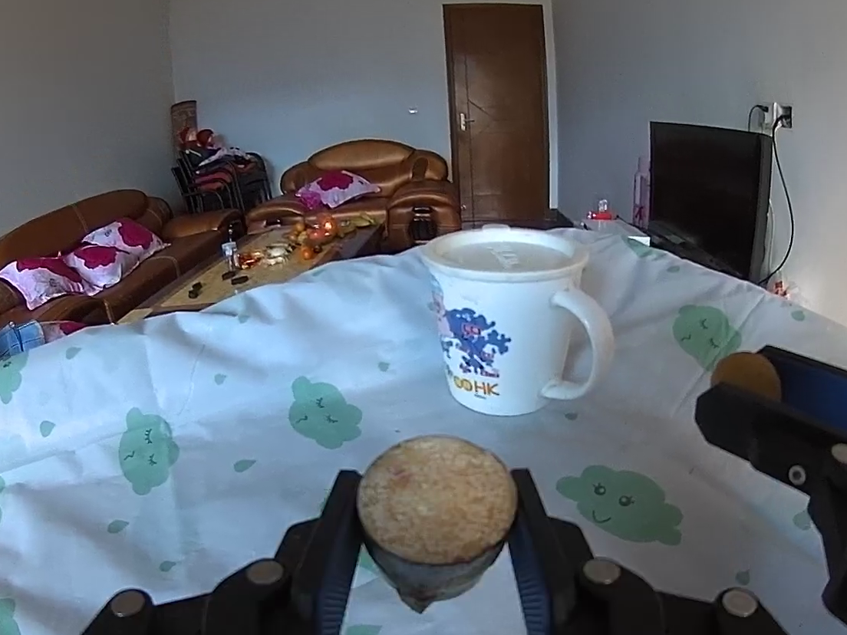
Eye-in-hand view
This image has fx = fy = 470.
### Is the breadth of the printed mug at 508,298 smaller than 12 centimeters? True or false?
True

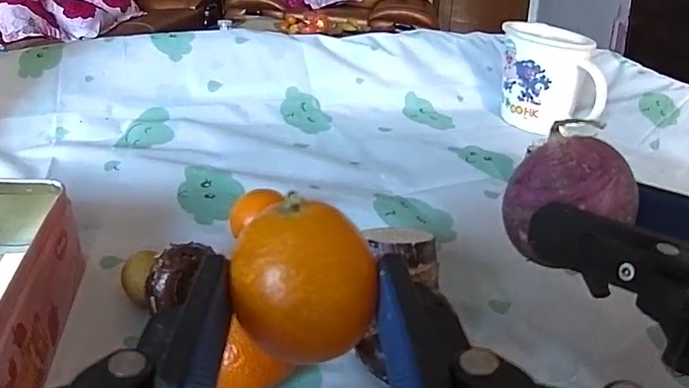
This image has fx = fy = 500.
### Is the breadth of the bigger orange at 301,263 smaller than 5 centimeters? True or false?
True

